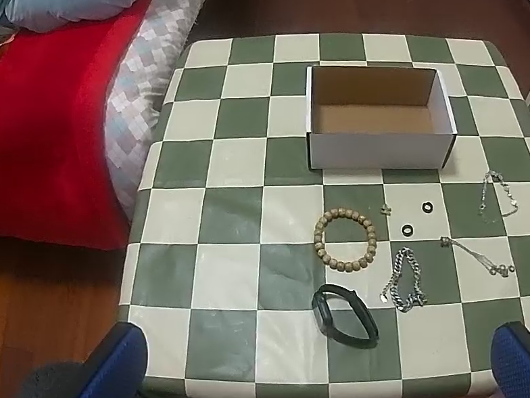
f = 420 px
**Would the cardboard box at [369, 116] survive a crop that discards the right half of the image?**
No.

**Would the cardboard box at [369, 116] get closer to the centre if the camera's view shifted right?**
Yes.

